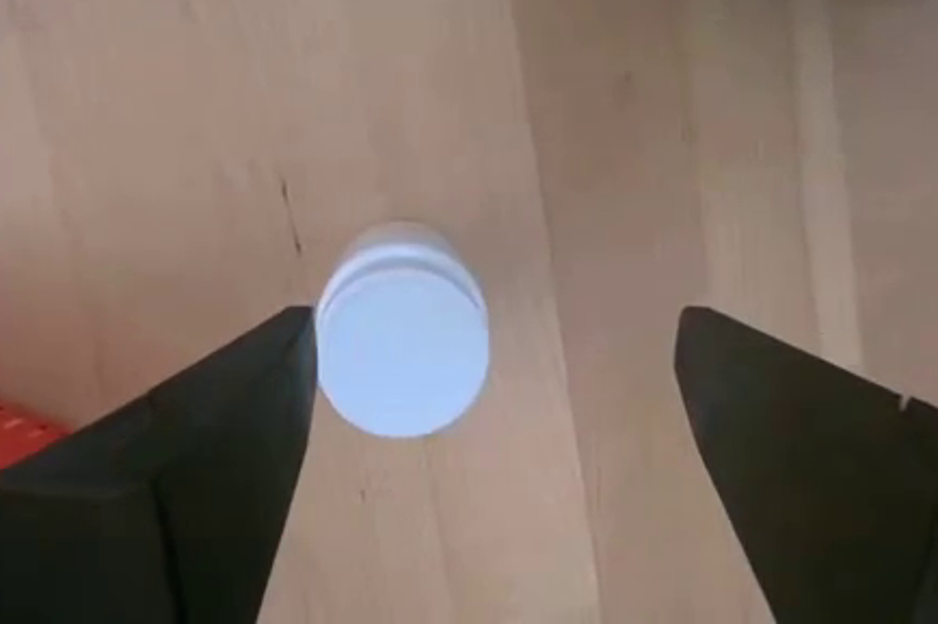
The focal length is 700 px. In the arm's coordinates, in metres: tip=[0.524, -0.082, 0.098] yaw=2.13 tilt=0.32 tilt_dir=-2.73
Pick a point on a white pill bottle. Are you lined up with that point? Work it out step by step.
White pill bottle: at (403, 359)
Spot straight below the gripper: (467, 324)
Error right in the picture ≈ -0.013 m
Error up in the picture ≈ -0.007 m
Picture right, in the arm's axes = (cos(yaw), sin(yaw)) = (cos(2.13), sin(2.13)) = (-0.531, 0.848)
Picture up, in the arm's axes = (-sin(yaw), cos(yaw)) = (-0.848, -0.531)
Move = error right · picture right + error up · picture up = -0.013 · (-0.531, 0.848) + (-0.007) · (-0.848, -0.531) = (0.013, -0.007) m
Target = tip + move = (0.524, -0.082) + (0.013, -0.007) = (0.537, -0.089) m
Distance to move = √(0.013² + (-0.007)²) = 0.015 m
Lined up (within 0.02 m)? 0.015 < 0.02, so yes
